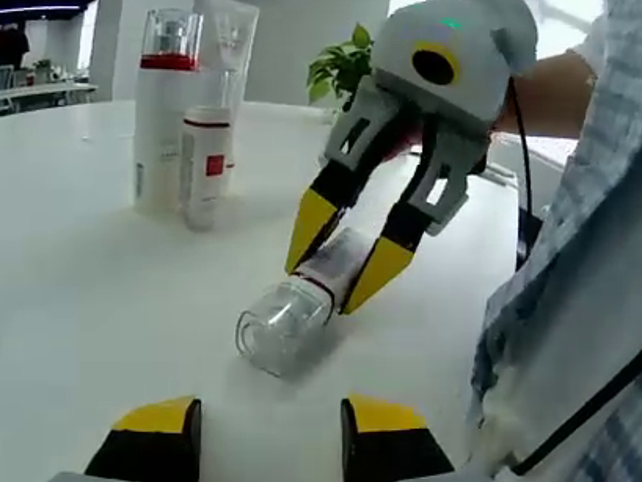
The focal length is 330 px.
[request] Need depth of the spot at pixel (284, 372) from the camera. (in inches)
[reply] Estimated at 5.4 in.
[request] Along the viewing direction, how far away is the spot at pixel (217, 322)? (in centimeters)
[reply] 15.3 cm or so.
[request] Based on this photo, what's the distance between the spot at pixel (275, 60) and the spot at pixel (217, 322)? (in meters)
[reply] My estimate is 2.877 m.
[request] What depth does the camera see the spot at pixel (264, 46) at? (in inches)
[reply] Approximately 100.0 in.
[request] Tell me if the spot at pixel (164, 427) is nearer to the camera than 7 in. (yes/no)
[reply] Yes
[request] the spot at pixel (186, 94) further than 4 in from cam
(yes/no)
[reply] Yes
